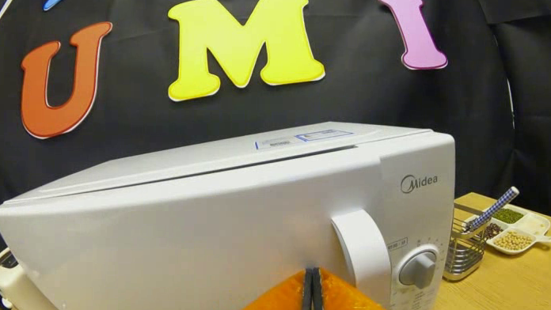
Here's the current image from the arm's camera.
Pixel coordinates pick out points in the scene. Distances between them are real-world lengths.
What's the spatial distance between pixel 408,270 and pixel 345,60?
54.1cm.
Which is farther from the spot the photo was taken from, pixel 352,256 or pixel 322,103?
Pixel 322,103.
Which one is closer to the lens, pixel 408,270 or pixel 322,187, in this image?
Pixel 322,187.
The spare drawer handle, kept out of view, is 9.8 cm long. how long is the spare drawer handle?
The spare drawer handle is 9.8 cm long.
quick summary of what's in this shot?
A white Midea microwave in front of a black backdrop with colourful letters, with a wire basket and a sectioned dish of dry foods on a wooden surface to the right.
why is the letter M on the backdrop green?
It's yellow, not green.
